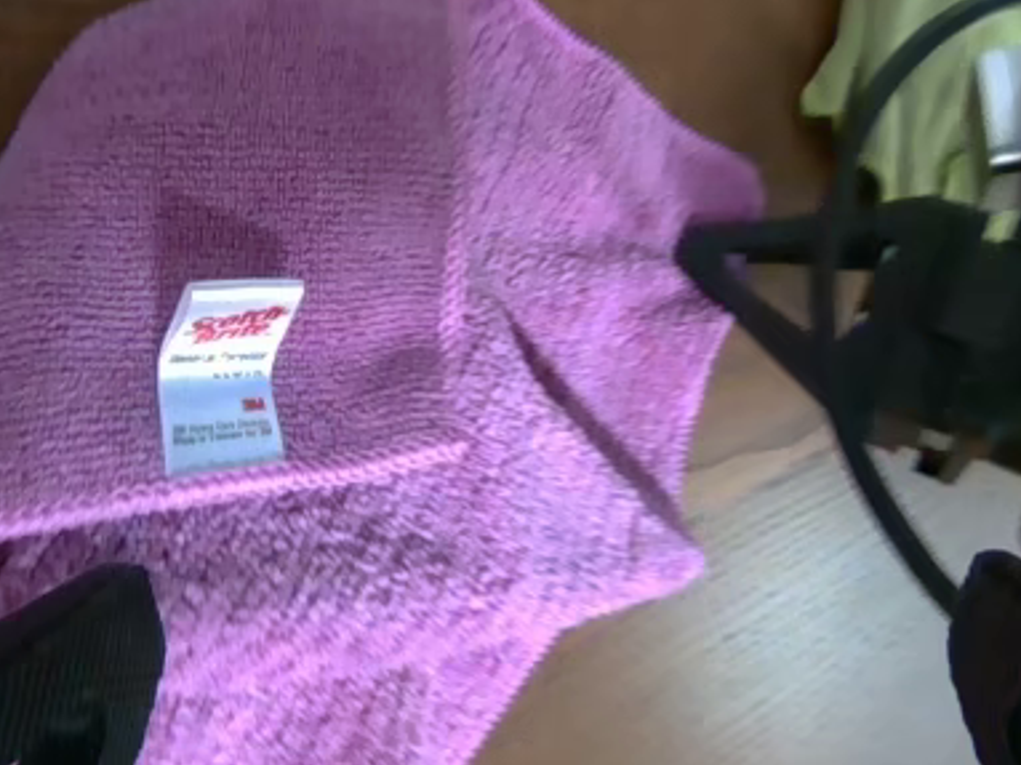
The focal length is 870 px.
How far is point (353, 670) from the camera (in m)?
0.173
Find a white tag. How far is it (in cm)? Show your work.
Position in the image: (233, 315)
Endpoints: (230, 281), (230, 465)
Size in the image = 465 - 281 = 184 px
Physical size ≈ 3.1 cm
Depth = focal length * physical size / size in the image = 870 * 3.1 / 184 = 14.7 cm
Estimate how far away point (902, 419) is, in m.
0.207
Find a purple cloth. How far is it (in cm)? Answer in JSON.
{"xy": [334, 121], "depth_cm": 16.3}
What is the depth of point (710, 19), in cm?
29.9
